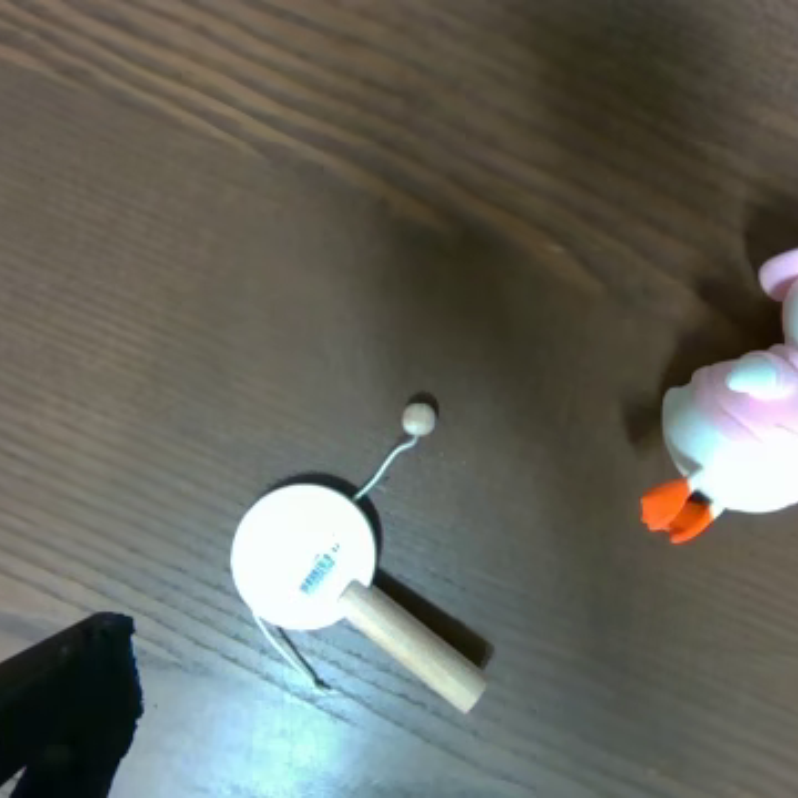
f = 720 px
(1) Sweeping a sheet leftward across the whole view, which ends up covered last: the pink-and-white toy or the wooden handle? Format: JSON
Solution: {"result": "the wooden handle"}
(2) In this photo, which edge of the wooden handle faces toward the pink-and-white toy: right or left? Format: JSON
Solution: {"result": "right"}
